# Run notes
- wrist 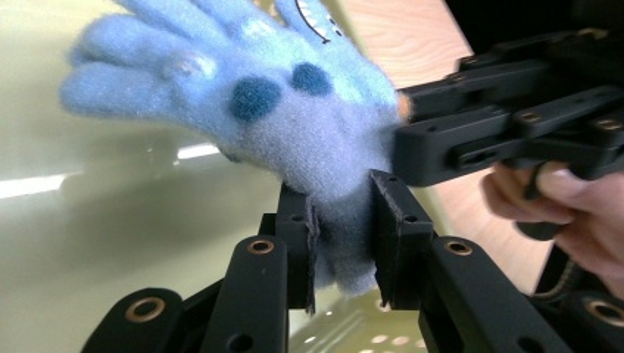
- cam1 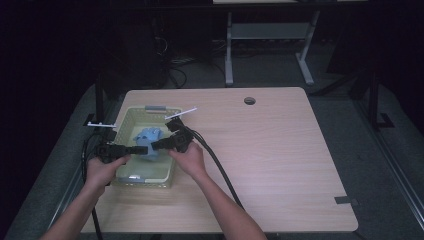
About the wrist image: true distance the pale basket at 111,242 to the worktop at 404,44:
411 millimetres.
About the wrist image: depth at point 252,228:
197 millimetres.
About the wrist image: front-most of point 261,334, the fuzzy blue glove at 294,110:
Point 261,334.
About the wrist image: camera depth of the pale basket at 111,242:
150 millimetres.
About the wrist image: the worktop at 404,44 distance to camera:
428 millimetres.
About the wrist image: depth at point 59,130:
152 millimetres.
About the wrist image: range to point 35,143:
145 millimetres.
